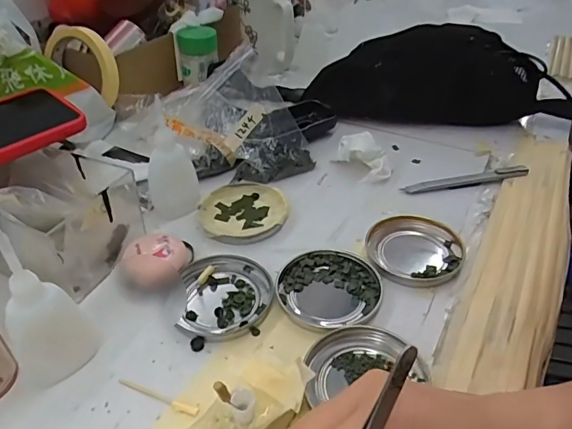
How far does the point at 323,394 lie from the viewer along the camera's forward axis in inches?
12.26

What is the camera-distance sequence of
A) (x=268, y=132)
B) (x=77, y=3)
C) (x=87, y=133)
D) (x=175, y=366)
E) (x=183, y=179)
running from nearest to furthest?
(x=175, y=366) < (x=183, y=179) < (x=268, y=132) < (x=87, y=133) < (x=77, y=3)

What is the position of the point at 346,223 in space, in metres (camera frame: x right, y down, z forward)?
(0.056, 0.008, 0.445)

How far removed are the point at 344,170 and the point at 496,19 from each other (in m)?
0.681

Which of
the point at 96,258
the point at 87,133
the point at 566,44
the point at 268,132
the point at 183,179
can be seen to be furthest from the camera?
the point at 566,44

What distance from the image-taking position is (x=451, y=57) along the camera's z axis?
0.568 meters

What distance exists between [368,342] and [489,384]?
81 mm

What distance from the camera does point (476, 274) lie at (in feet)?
1.245

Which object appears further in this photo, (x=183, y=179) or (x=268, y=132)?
(x=268, y=132)

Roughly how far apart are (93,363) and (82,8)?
1.603 ft

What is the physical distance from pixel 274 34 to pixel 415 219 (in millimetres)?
374

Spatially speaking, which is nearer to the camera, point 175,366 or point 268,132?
point 175,366

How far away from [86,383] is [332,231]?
8.96 inches

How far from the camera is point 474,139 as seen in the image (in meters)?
0.551

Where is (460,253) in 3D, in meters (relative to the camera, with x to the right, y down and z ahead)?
(0.149, 0.033, 0.410)

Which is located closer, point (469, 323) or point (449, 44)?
point (469, 323)

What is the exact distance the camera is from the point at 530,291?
0.363 meters

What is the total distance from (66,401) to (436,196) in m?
0.354

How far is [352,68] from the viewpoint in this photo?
0.609 m

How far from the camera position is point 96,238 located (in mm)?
385

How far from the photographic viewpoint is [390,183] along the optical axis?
1.601ft

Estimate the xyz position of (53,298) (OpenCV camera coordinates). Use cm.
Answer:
(-14.1, 5.1, 29.8)

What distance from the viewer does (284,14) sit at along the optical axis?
0.644 metres
